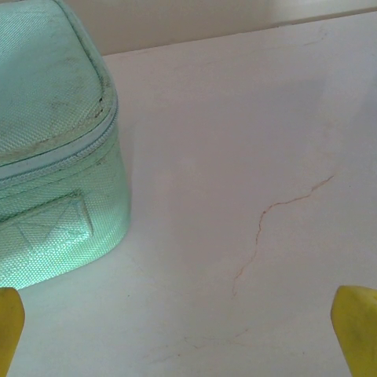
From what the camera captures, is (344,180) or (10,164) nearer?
(10,164)

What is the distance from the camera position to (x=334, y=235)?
0.200 metres

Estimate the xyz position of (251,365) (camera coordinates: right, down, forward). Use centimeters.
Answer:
(3.0, 8.4, 14.7)

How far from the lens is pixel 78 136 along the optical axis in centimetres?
12.5

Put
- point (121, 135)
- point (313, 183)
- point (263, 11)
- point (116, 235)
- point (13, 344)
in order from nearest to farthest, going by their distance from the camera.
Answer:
1. point (13, 344)
2. point (116, 235)
3. point (313, 183)
4. point (121, 135)
5. point (263, 11)

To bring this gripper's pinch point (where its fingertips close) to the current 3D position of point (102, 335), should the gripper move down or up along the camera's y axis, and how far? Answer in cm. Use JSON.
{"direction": "down", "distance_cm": 4.0}

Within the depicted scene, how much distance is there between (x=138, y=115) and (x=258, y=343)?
0.711 ft

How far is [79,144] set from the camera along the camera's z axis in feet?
0.413

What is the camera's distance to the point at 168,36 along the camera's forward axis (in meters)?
0.430

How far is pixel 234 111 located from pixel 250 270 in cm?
16.7

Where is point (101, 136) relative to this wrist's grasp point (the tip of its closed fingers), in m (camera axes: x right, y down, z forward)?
(-0.034, -0.057, 0.040)

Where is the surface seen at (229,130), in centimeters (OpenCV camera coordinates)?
(3.6, -5.2, 27.7)

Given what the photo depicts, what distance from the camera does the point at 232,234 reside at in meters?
0.199

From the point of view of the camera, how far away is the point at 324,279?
17.8 cm

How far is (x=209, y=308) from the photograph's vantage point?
6.54 inches

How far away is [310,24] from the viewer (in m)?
0.452

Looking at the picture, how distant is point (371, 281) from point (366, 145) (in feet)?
0.426

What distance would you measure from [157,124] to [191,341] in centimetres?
18.8

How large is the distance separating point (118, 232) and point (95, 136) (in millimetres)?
73

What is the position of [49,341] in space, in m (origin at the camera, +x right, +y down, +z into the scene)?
(-0.070, 0.078, 0.152)

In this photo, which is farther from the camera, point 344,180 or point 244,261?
point 344,180

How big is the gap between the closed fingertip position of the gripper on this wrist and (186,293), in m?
0.081

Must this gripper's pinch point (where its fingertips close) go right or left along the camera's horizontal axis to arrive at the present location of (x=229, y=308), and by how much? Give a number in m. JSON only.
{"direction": "right", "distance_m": 0.026}

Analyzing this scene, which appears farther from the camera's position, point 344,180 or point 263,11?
point 263,11

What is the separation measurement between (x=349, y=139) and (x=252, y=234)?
0.138 m

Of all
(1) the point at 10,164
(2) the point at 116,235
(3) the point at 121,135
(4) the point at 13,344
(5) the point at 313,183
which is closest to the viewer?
(4) the point at 13,344

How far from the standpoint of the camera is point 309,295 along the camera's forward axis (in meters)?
0.172
